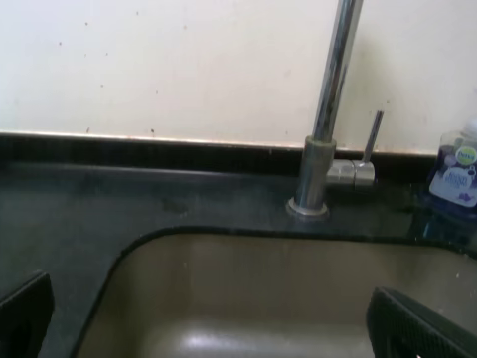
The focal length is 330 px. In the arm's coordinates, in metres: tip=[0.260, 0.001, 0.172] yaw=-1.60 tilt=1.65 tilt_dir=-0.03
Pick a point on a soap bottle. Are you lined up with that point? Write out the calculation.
Soap bottle: pixel (470, 164)
Where the gripper would land if lowered straight down: below the image
Gap right in the image ≈ 0.293 m
Gap up in the image ≈ 0.297 m
Image right, in the arm's axes = (cos(yaw), sin(yaw)) = (cos(-1.60), sin(-1.60)) = (-0.029, -1.000)
Image up, in the arm's axes = (-sin(yaw), cos(yaw)) = (1.000, -0.029)
Move = gap right × image right + gap up × image up = 0.293 × (-0.029, -1.000) + 0.297 × (1.000, -0.029) = (0.289, -0.302) m
Goal = tip + move = (0.260, 0.001) + (0.289, -0.302) = (0.549, -0.301) m
Distance to move = √(0.289² + (-0.302)²) = 0.418 m
Lined up (within 0.02 m)? 0.418 ≥ 0.02, so no
